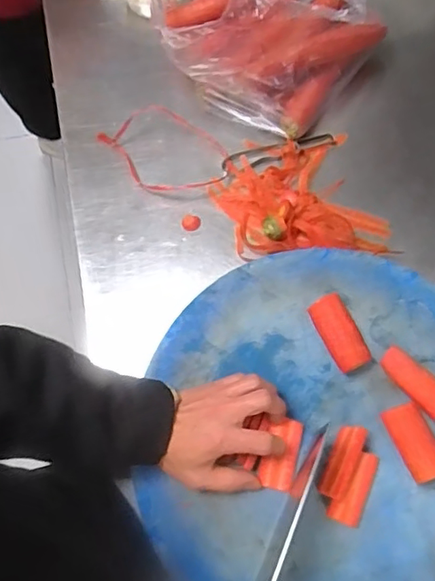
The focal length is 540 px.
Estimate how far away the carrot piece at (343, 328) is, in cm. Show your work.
Edges: (319, 297), (359, 369)
Actual size ~ 8.8 cm
Size in the image = sqrt((359 - 319)**2 + (369 - 297)**2) = 82 px
Depth = focal length * actual size / size in the image = 540 * 8.8 / 82 = 58.0 cm
